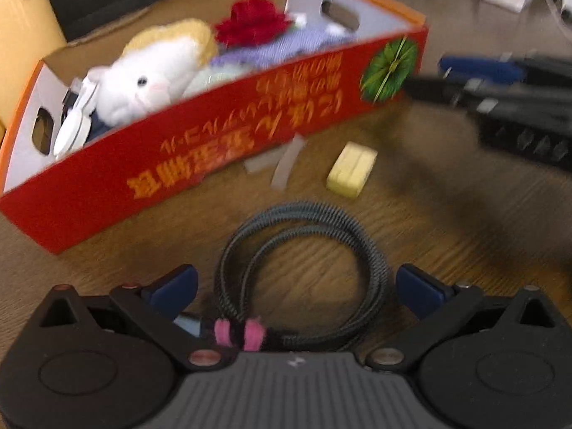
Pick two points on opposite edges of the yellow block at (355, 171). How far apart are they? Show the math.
Actual span ≈ 2.3 cm
Endpoints: (334, 162), (367, 177)
Span in the image = √((367 − 334)² + (177 − 162)²) = 36 px
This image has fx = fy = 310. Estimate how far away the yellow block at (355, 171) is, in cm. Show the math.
Distance = focal length × actual span / span in the image = 310 × 2.3 / 36 = 19.8 cm
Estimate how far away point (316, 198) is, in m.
0.195
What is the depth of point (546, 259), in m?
0.157
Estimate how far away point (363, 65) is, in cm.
19.9
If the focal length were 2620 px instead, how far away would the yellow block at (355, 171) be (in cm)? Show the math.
Distance = focal length × actual span / span in the image = 2620 × 2.3 / 36 = 167.4 cm
